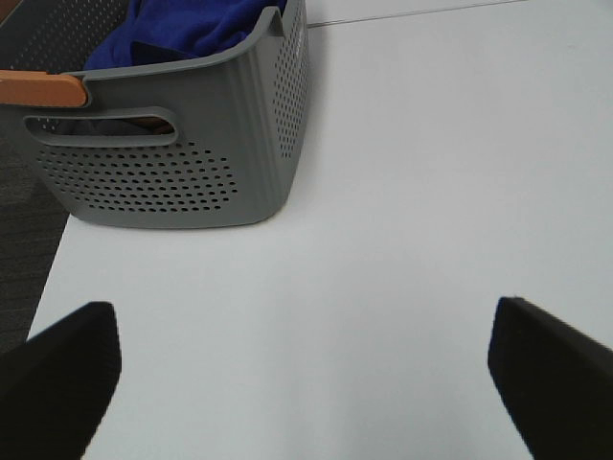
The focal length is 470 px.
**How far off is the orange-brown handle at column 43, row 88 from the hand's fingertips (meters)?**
0.29 meters.

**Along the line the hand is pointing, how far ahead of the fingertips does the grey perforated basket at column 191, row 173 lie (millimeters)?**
281 millimeters.

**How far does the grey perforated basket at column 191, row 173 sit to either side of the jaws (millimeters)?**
Left by 91 millimeters.

